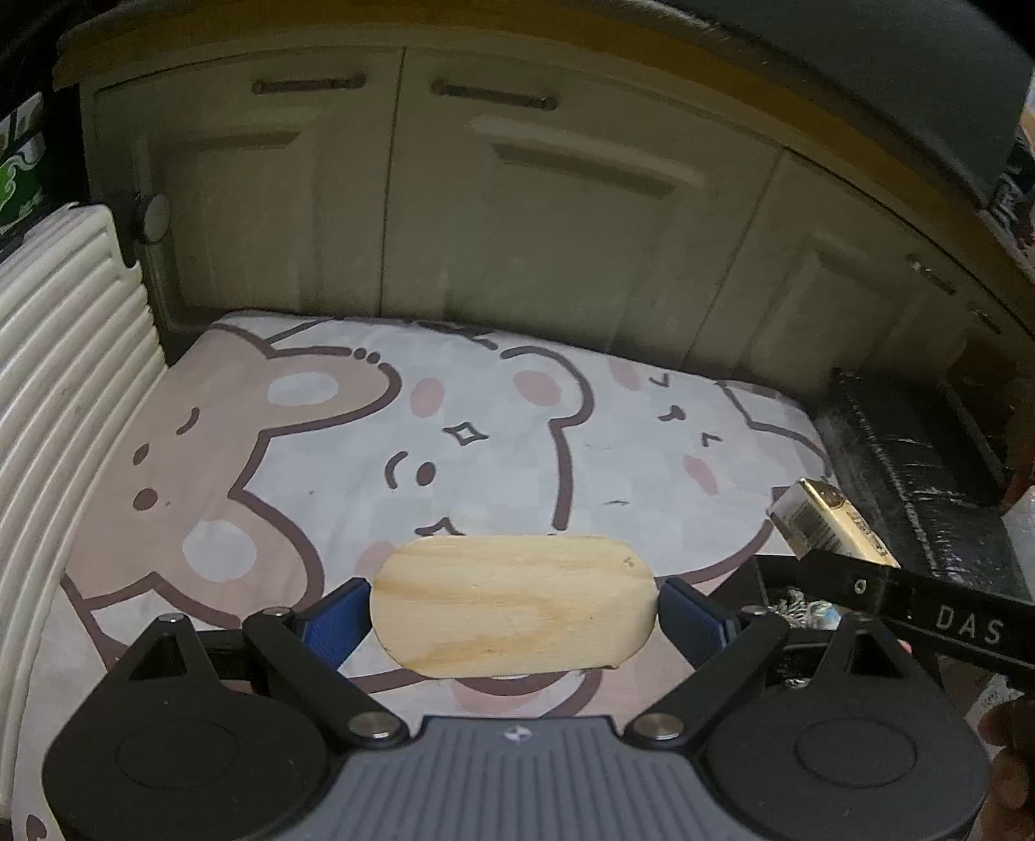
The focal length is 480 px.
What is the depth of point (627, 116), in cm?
32.9
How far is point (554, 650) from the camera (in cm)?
12.5
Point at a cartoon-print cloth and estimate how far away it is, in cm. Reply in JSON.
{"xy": [292, 451], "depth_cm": 36.0}
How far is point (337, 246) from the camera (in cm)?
43.1
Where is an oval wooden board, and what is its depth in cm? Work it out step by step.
Position in the image: (501, 605)
Endpoints: (513, 535), (513, 675)
Apparent size = 675 - 535 = 140 px
Real size ≈ 4.0 cm
Distance = focal length × real size / apparent size = 480 × 4.0 / 140 = 13.7 cm
